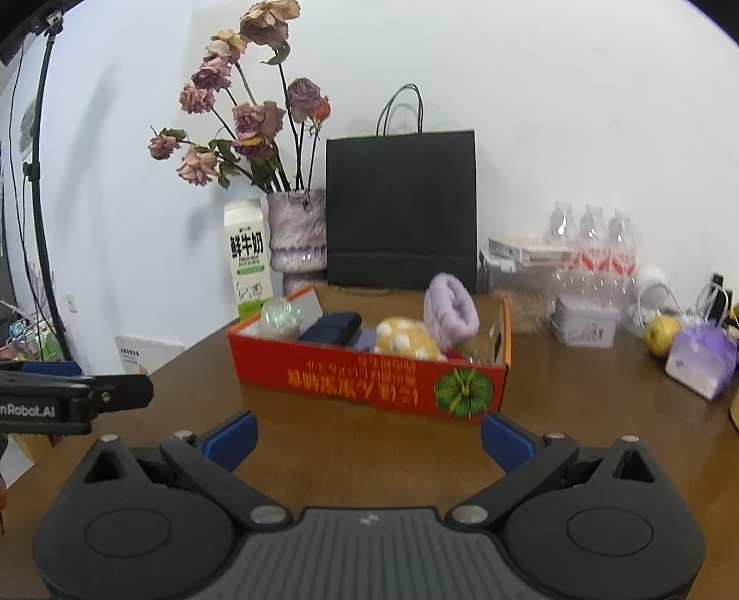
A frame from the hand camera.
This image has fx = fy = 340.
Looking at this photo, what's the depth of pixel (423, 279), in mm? About 543 mm.
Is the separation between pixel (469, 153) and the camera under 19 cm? Nope.
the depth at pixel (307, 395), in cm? About 39.2 cm.
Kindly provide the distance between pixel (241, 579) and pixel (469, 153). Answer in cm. About 52.7 cm.
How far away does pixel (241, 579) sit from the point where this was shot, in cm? About 3.8 cm.
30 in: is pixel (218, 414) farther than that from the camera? Nope.
